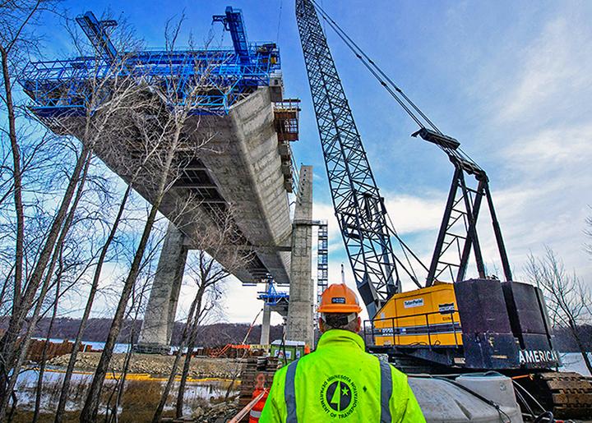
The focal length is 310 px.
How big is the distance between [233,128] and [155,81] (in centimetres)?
353

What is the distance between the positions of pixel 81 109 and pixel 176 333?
73383 millimetres

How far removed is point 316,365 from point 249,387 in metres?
11.2

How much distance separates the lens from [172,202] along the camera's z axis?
21.2 meters

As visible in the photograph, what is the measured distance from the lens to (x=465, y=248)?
10719mm

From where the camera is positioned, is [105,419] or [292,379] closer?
[292,379]

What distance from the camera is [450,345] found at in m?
7.64

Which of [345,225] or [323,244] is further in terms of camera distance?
[323,244]

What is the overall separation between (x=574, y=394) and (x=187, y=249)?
1012 inches

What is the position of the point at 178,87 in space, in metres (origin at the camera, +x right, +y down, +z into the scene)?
(-4.79, -5.04, 12.58)

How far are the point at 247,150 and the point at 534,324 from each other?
42.5ft

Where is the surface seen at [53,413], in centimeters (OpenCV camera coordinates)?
(-1104, 919, 1409)

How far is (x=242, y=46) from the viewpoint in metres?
15.6

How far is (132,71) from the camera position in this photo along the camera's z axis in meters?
9.89

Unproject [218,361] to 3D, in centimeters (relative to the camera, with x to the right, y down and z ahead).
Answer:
(-713, 1381, 2847)

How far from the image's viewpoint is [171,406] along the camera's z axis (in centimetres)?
1575

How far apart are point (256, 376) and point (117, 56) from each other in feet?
37.8

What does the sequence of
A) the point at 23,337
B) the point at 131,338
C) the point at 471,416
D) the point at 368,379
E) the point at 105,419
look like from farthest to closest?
the point at 131,338, the point at 105,419, the point at 23,337, the point at 471,416, the point at 368,379

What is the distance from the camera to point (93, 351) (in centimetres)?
3331

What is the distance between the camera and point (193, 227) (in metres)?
24.5

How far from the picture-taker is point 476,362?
689 centimetres

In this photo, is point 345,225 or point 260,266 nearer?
point 345,225

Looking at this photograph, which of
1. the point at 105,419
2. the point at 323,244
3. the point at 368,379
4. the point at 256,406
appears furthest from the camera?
the point at 323,244
